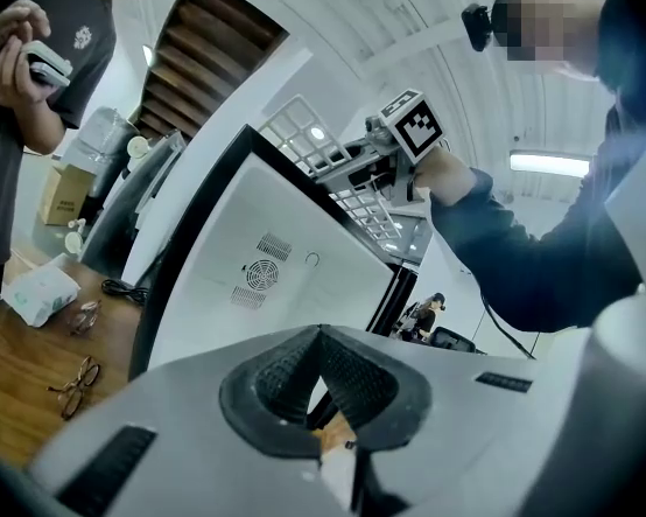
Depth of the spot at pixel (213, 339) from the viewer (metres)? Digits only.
0.396
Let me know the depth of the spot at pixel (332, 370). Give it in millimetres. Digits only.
98
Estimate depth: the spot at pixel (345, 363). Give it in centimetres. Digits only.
8.8
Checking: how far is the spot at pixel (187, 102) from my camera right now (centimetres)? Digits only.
127.8
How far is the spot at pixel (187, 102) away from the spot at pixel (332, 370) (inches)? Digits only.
109.0
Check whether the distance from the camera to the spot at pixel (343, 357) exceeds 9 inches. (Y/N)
N.
